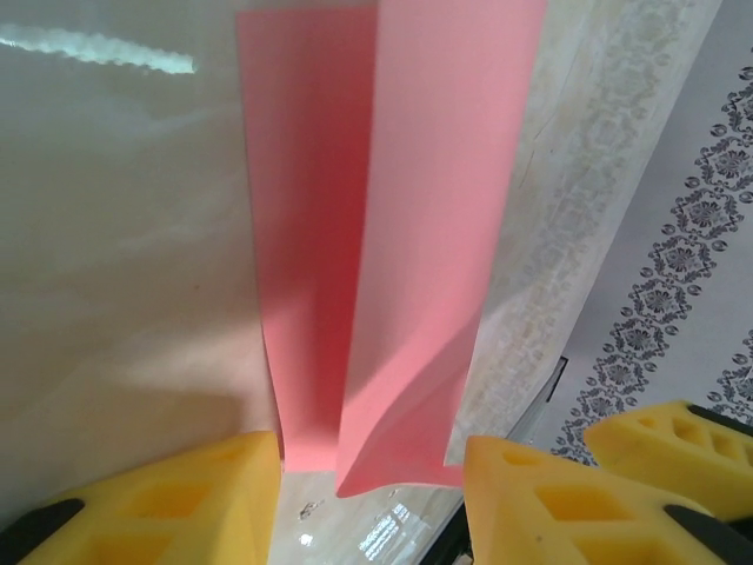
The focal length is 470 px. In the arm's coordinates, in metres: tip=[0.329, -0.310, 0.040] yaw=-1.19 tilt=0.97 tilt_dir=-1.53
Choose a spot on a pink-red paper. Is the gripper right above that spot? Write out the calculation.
Pink-red paper: pixel (385, 108)
Spot straight below the gripper: (292, 399)
Error right in the picture: about 0.032 m
Error up in the picture: about 0.056 m
Picture right, in the arm's axes = (cos(yaw), sin(yaw)) = (cos(-1.19), sin(-1.19)) = (0.372, -0.928)
Picture up, in the arm's axes = (-sin(yaw), cos(yaw)) = (0.928, 0.372)
Move = error right * picture right + error up * picture up = 0.032 * (0.372, -0.928) + 0.056 * (0.928, 0.372) = (0.064, -0.009) m
Goal = tip + move = (0.329, -0.310) + (0.064, -0.009) = (0.393, -0.319) m
Distance to move = sqrt(0.064^2 + (-0.009)^2) = 0.065 m
Lined up (within 0.02 m)? 0.065 >= 0.02, so no
